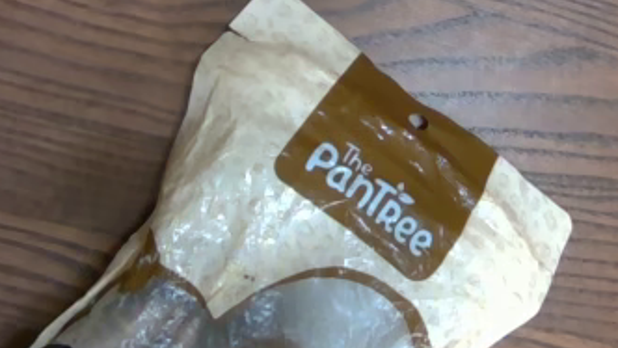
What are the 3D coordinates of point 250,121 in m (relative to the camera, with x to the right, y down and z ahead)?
(-0.019, -0.017, 0.206)

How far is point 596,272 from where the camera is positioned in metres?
0.244

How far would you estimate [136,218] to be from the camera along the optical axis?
23.6 cm

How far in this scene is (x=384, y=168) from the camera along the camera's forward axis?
0.697 feet

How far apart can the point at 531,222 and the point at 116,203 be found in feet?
0.523

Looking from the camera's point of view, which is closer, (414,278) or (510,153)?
(414,278)

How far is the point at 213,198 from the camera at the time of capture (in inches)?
7.89

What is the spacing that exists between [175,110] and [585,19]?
0.168 m

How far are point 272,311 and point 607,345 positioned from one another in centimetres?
14.7

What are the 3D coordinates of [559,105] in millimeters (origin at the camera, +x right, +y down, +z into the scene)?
(103, -28, 239)

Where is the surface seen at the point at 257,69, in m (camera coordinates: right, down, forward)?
(-0.017, -0.036, 0.213)

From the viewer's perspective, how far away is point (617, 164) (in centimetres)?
24.1

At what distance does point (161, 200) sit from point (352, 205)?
0.063 meters

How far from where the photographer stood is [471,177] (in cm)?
22.4

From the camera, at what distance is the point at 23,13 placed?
0.759 feet

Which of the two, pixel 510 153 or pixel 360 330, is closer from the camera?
pixel 360 330

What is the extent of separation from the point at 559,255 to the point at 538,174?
3.4 centimetres

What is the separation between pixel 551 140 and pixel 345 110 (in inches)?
3.56

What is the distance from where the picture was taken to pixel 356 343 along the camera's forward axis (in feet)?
0.705

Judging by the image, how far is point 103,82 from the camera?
9.18 inches

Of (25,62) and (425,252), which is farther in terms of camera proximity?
(25,62)
